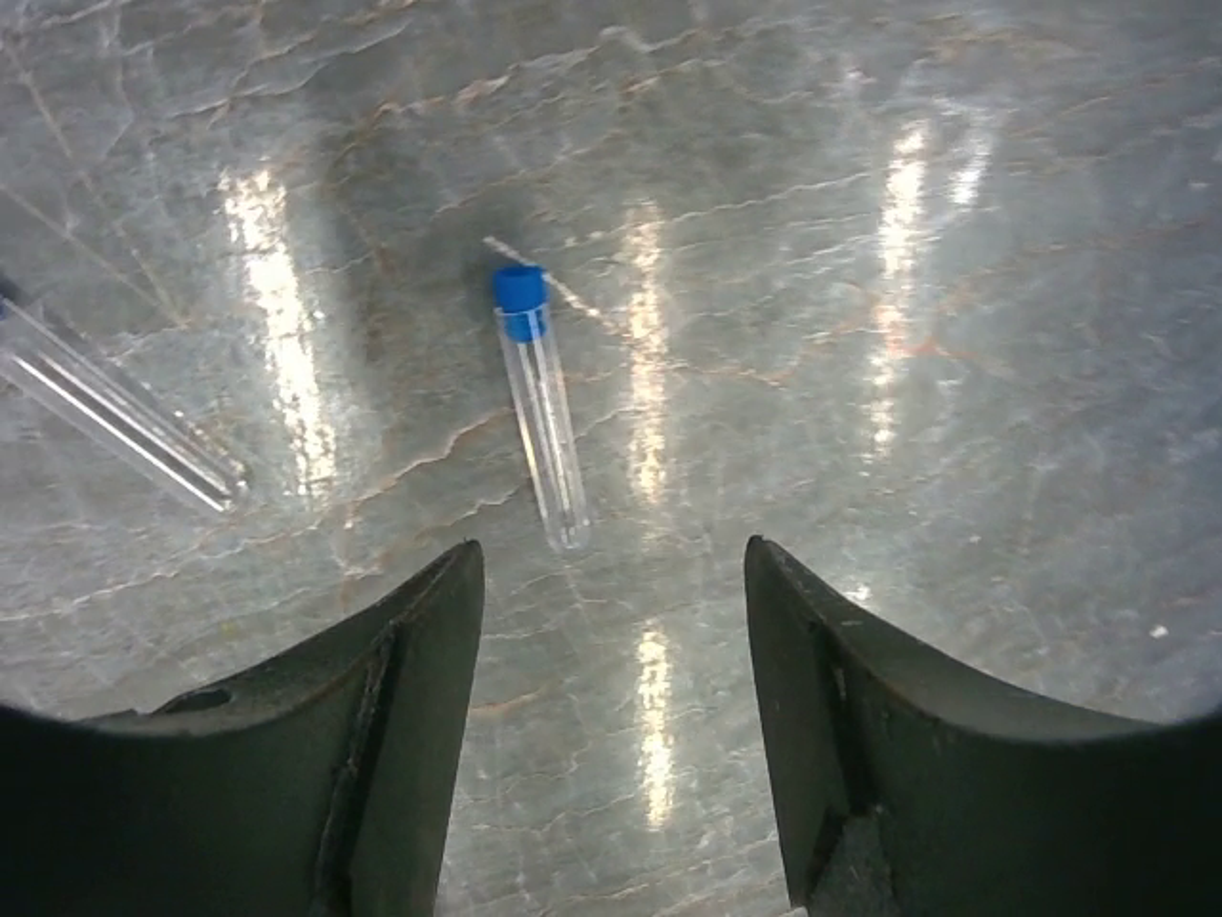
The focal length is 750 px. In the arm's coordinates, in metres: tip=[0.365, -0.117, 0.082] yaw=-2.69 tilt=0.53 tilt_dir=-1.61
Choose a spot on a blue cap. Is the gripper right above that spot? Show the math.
Blue cap: pixel (520, 287)
Going straight down, the gripper lands at: (549, 430)
Error right in the picture ≈ -0.007 m
Error up in the picture ≈ 0.042 m
Picture right, in the arm's axes = (cos(yaw), sin(yaw)) = (cos(-2.69), sin(-2.69)) = (-0.900, -0.436)
Picture up, in the arm's axes = (-sin(yaw), cos(yaw)) = (0.436, -0.900)
Move = error right · picture right + error up · picture up = -0.007 · (-0.900, -0.436) + 0.042 · (0.436, -0.900) = (0.025, -0.035) m
New position = tip + move = (0.365, -0.117) + (0.025, -0.035) = (0.390, -0.152) m
Length of the move = √(0.025² + (-0.035)²) = 0.043 m
Lined up (within 0.02 m)? 0.043 ≥ 0.02, so no
